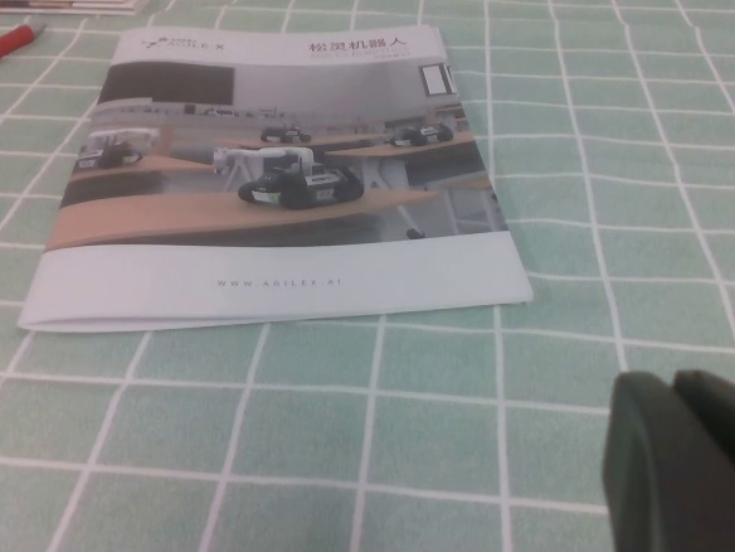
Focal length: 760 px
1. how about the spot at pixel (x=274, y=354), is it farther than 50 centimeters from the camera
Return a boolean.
False
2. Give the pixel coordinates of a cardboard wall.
I can't spot any cardboard wall.
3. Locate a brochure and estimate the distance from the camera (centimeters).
(x=273, y=177), 39.5 centimeters
